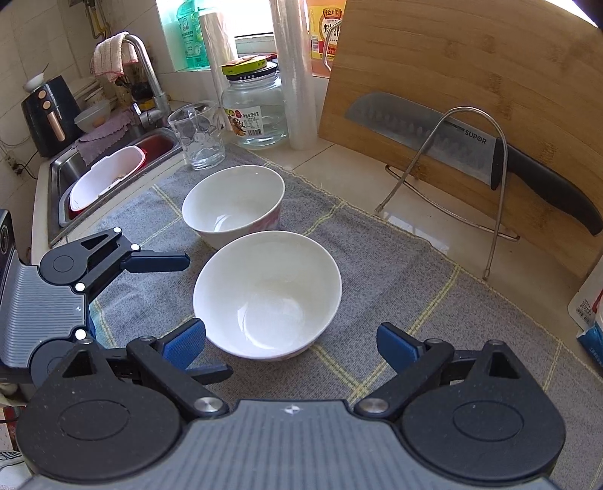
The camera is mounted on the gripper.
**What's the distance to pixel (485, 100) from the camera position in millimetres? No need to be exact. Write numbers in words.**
One hundred eighty-one millimetres

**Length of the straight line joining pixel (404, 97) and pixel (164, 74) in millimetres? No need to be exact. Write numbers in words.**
Eight hundred thirty millimetres

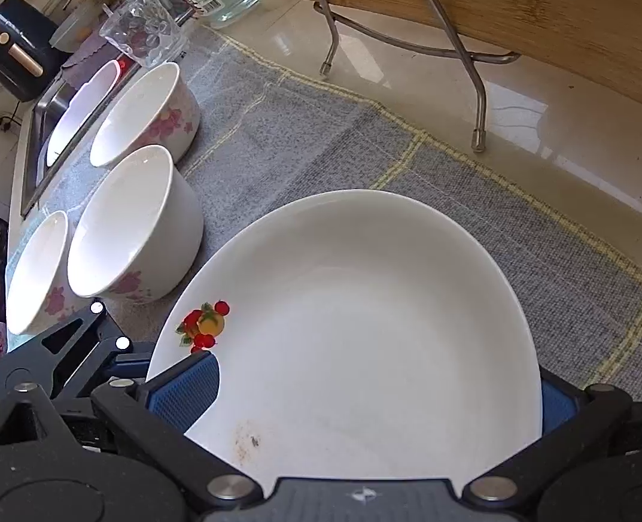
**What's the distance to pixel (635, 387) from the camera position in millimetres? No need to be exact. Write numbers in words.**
One hundred twenty-nine millimetres

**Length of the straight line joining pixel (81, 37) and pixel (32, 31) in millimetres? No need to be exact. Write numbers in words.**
One hundred eighty-six millimetres

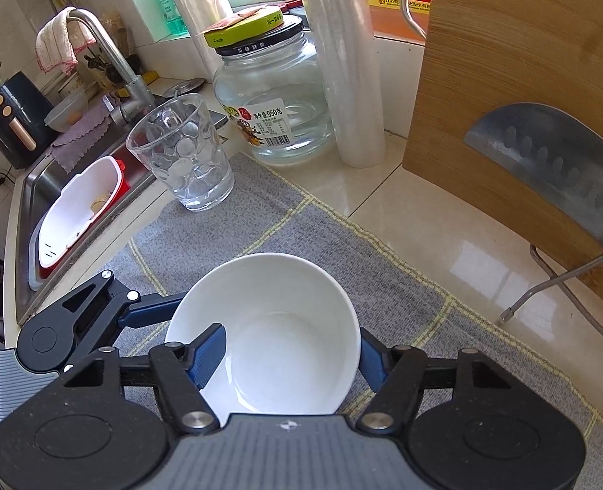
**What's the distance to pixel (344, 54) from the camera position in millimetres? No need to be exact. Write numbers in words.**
One hundred ninety-two millimetres

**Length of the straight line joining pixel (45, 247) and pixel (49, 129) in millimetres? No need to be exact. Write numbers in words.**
Five hundred seventy-four millimetres

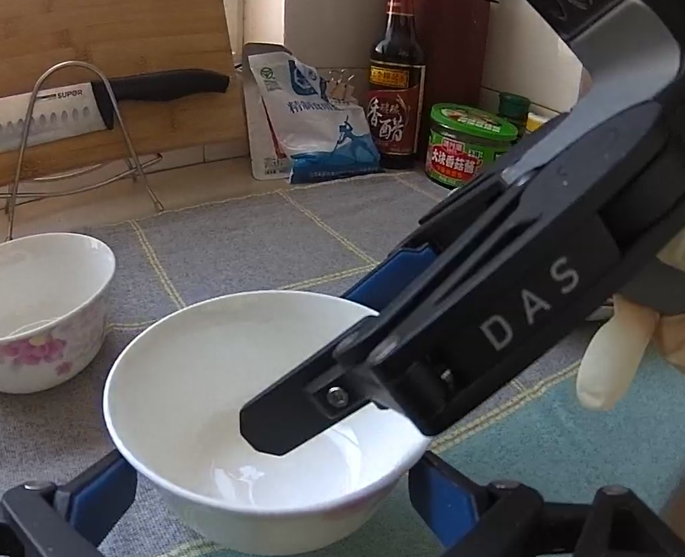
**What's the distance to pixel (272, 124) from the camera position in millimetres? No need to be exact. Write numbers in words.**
Five hundred twenty-four millimetres

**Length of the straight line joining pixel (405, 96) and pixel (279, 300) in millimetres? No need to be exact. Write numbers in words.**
Four hundred twenty-eight millimetres

